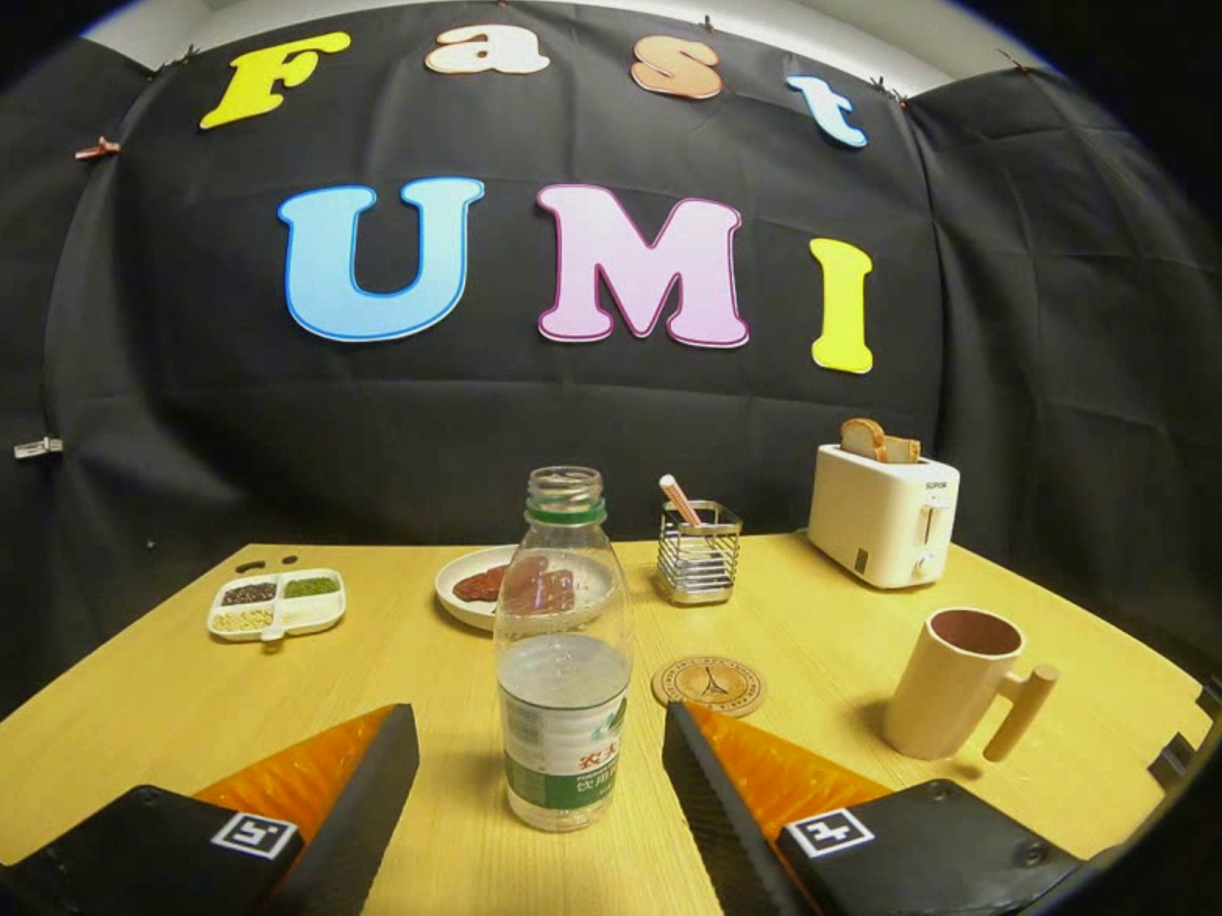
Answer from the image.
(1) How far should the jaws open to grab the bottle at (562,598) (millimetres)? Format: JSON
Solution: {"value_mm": 55}
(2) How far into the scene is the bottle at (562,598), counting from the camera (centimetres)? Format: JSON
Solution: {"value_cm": 18.7}
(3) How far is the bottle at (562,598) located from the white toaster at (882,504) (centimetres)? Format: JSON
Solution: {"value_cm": 51.0}
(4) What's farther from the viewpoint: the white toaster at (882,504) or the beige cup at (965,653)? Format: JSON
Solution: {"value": "white toaster"}
